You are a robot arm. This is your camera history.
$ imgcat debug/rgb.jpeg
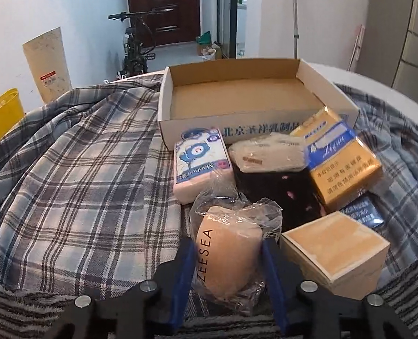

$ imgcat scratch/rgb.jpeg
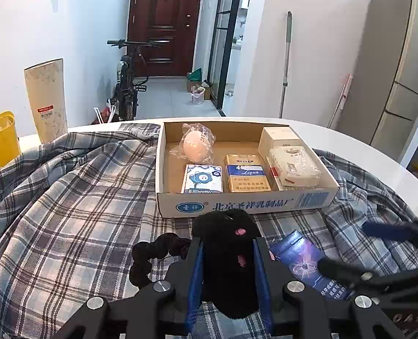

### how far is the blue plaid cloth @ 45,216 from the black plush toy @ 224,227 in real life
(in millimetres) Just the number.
243

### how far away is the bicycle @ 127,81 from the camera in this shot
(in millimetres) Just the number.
2122

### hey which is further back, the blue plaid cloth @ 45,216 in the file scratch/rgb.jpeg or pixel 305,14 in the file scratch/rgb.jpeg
pixel 305,14 in the file scratch/rgb.jpeg

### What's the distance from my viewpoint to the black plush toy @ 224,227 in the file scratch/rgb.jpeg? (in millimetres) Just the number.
121

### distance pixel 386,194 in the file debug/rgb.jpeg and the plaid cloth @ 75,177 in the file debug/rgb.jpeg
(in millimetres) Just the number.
338

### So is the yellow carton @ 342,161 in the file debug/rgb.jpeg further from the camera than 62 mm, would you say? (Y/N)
Y

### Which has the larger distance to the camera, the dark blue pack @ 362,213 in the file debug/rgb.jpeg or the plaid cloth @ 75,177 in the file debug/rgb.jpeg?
plaid cloth

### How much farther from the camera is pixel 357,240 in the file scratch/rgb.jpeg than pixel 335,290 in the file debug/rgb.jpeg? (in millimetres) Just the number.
154

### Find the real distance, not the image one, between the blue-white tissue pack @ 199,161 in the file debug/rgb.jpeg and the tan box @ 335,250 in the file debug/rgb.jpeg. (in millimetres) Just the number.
127

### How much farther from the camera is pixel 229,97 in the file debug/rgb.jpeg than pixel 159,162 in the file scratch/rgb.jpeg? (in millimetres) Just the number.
47

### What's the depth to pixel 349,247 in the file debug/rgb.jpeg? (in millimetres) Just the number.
100

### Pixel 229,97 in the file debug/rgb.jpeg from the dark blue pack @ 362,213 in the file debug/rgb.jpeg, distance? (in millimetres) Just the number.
246

